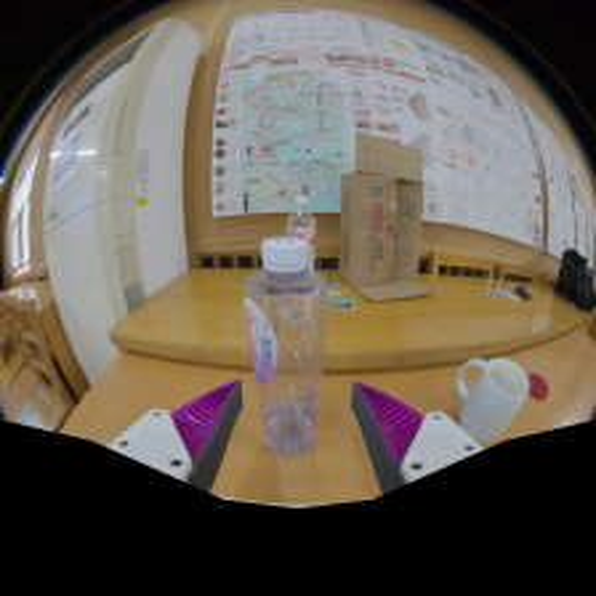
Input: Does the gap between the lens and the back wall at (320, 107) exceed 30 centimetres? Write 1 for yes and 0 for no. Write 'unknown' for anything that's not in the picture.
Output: 1
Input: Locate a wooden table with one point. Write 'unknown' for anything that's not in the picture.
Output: (160, 400)
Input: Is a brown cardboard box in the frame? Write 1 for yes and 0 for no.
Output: 1
